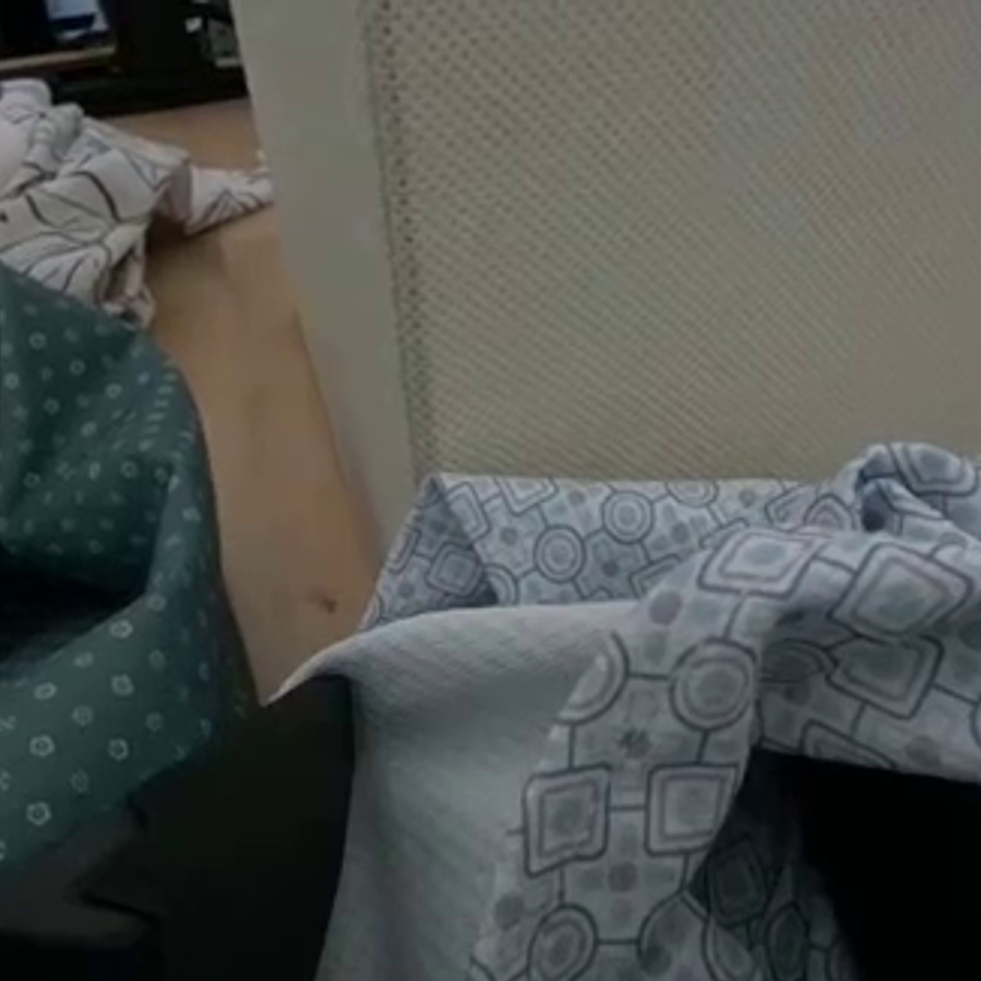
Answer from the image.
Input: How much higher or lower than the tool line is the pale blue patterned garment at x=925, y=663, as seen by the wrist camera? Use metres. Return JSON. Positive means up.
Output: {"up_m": 0.021}
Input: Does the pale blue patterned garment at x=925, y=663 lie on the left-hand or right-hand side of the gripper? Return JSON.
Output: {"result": "right"}
